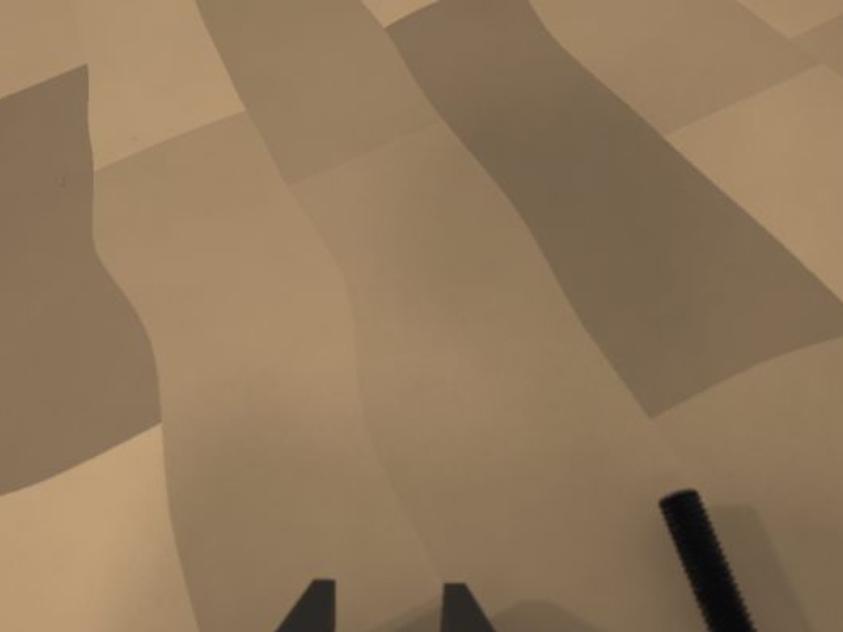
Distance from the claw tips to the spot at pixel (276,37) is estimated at 16.1 cm.
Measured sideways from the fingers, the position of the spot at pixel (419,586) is 0.4 cm right.
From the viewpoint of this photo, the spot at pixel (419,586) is 10.0 cm away.
